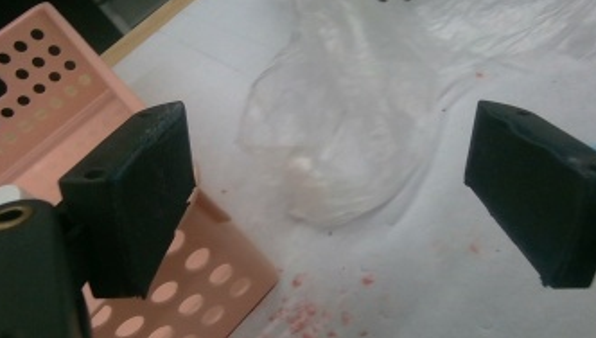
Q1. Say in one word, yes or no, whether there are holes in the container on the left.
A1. Yes

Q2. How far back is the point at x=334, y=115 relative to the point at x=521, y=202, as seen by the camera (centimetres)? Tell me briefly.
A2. Around 14.1 cm deeper.

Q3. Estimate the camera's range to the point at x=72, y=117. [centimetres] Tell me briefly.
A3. I'd estimate 33.7 cm.

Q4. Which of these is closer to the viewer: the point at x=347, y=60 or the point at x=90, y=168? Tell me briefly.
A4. It looks like the point at x=90, y=168 is nearer.

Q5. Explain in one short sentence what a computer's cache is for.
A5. A cache keeps frequently used data close at hand so it can be accessed faster.

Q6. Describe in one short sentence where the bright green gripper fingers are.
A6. The gripper fingers at the left and right are dark, nearly black, not bright green.

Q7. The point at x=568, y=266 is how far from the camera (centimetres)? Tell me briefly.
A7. Its depth is about 7.6 cm.

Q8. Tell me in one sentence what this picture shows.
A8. Two gripper fingers are above a white surface with crumpled clear plastic, a perforated container and scattered reddish bits.

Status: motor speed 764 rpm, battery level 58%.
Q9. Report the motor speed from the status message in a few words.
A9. 764 rpm

